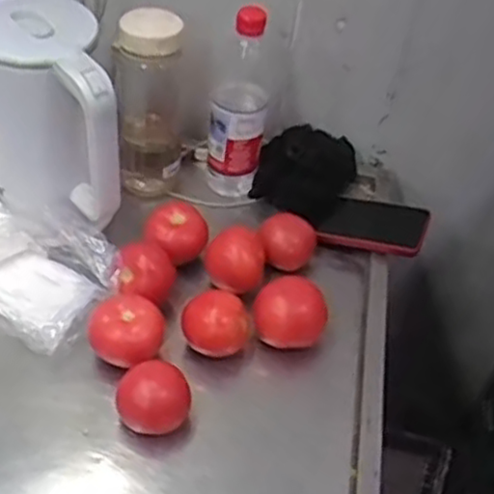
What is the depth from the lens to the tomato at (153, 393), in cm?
69.0
